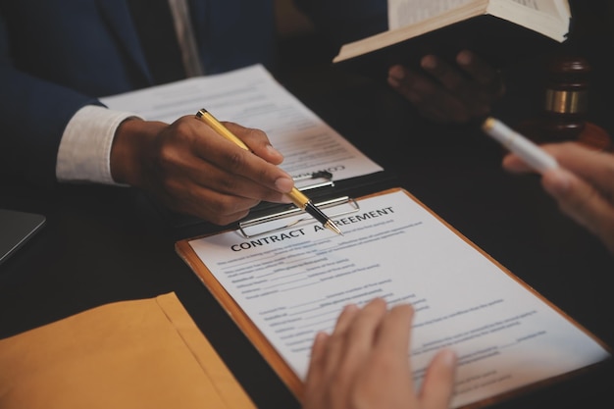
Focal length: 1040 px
How far back from the lens is the gold pen seen at <292, 194>? Reply in plain English.
32.3 inches, roughly.

Tell me the distance from the camera to the spot at pixel <433, 119>. Reply in plain English.
40.6 inches from the camera.

Depth order question: does the spot at pixel <197, 40> come after the metal clip on clipboard seen at <298, 213> going away from the camera? (Y/N)
Y

At what distance from the camera does the white shirt cuff seen at <88, 145> appear? Reply in plain English.
Depth: 37.0 inches.

Now determine: the white paper seen at <254, 112> or the spot at pixel <279, 348>, which is farther from the camera? Reply in plain English.
Farther: the white paper seen at <254, 112>

